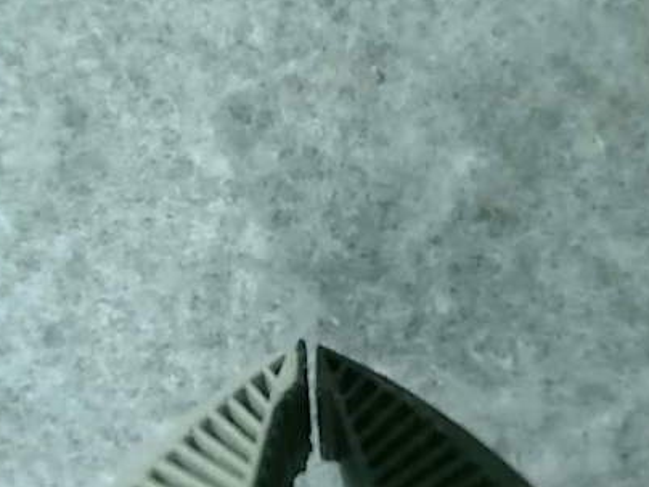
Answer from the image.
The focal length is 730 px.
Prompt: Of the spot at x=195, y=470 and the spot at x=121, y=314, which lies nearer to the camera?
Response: spot at x=195, y=470

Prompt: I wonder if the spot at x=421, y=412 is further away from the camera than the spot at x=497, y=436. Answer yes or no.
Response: no

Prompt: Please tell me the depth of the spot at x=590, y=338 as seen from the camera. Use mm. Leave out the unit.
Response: 131

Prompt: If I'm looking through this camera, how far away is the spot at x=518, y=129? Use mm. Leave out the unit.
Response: 124

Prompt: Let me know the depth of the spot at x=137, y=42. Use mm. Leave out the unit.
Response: 130

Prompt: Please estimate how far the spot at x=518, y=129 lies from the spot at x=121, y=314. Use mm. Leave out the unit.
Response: 82

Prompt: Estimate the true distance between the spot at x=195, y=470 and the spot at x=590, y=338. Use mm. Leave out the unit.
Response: 76

